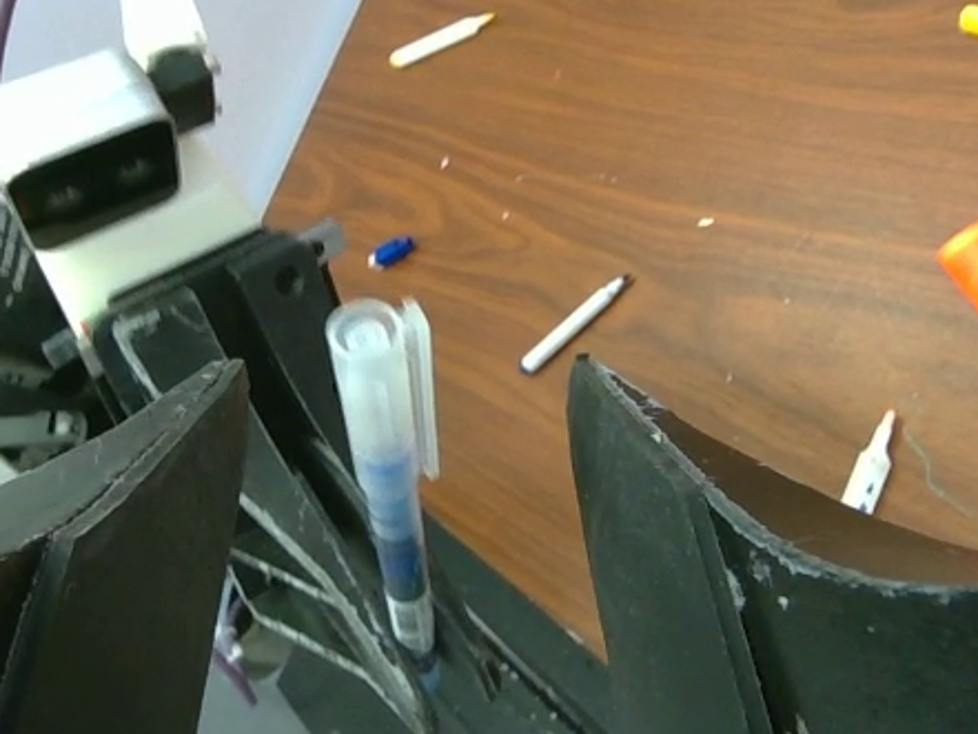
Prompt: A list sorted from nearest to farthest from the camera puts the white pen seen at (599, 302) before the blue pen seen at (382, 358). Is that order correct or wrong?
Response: wrong

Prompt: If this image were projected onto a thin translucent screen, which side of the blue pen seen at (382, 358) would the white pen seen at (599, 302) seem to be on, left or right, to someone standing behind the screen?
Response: left

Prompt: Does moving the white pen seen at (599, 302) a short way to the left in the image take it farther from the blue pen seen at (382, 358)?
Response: no

